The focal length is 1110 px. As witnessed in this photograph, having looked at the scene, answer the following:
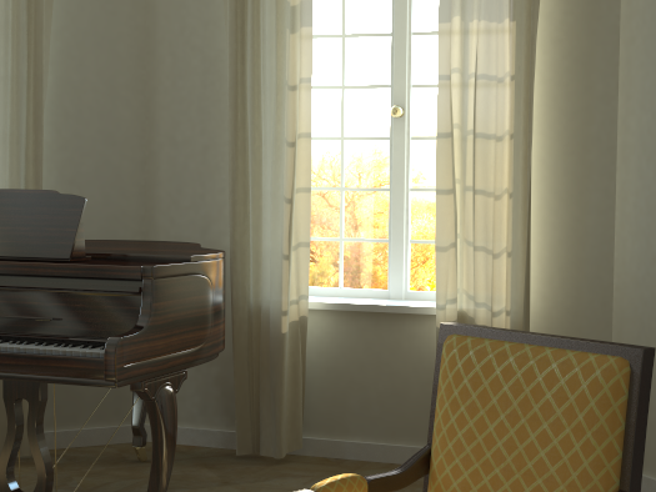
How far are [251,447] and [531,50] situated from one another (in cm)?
259

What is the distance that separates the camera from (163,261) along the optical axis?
453 centimetres

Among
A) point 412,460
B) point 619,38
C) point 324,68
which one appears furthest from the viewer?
point 324,68

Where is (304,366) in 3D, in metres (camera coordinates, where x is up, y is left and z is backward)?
(-0.65, 0.13, -5.99)

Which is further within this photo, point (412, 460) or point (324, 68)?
point (324, 68)

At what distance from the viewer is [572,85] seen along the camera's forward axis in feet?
18.2

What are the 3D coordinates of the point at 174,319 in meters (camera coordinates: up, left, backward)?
(-0.28, 0.59, -4.38)

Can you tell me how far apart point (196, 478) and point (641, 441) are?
3.56 metres

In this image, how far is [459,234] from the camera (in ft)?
18.8

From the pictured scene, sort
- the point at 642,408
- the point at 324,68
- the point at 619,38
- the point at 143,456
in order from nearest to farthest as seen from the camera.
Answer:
the point at 642,408 < the point at 619,38 < the point at 143,456 < the point at 324,68

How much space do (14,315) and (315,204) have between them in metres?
2.34

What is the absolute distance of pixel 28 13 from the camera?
6.04 metres

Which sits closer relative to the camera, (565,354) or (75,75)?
(565,354)

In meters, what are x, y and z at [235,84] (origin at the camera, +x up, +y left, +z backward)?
(0.86, 0.49, -6.01)

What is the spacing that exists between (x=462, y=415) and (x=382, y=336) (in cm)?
318

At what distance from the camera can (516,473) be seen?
2.64m

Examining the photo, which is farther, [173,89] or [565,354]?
[173,89]

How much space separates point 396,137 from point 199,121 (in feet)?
3.67

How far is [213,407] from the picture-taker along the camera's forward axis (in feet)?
20.9

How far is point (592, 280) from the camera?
554 cm

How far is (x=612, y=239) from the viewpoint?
5.49m

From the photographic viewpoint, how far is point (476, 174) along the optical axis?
5.57m

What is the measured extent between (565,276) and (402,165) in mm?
1170
